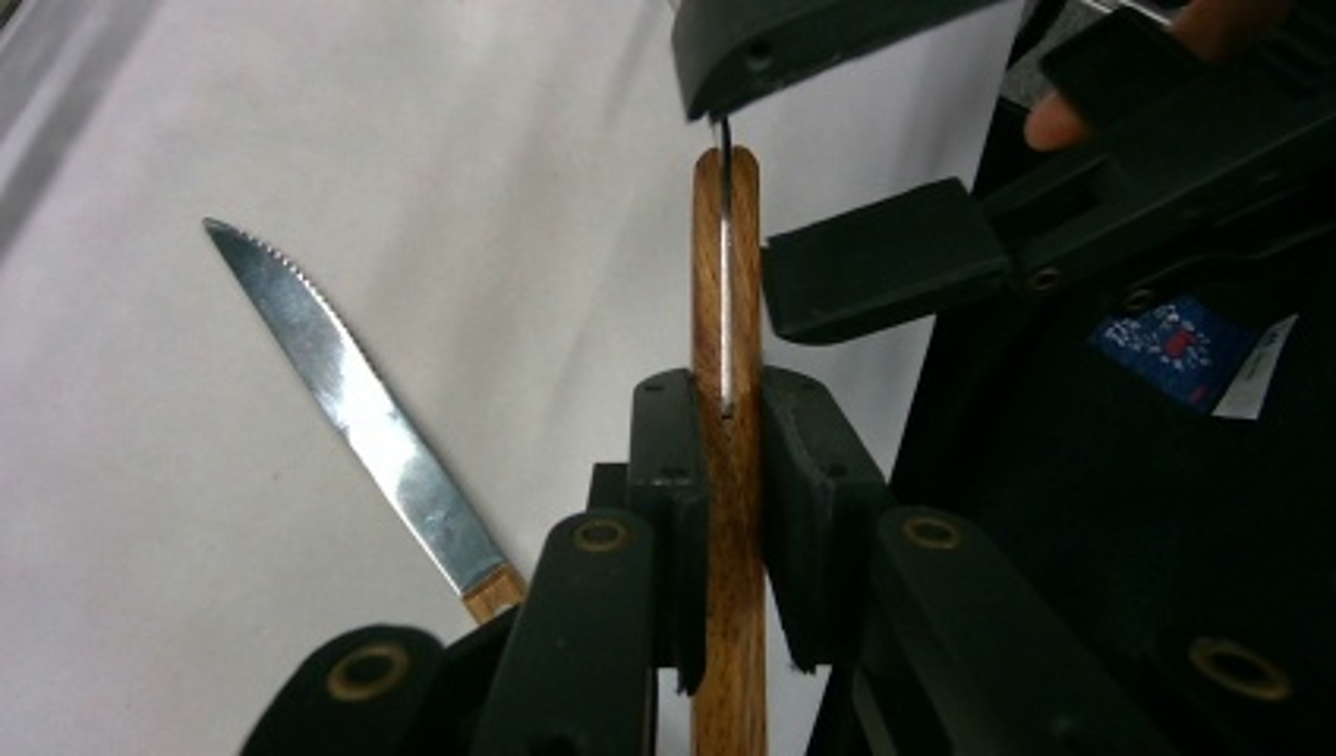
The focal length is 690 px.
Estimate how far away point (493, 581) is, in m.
0.156
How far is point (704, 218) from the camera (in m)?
0.092
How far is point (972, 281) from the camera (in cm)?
11.8
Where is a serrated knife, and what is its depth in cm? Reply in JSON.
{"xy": [354, 411], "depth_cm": 16.3}
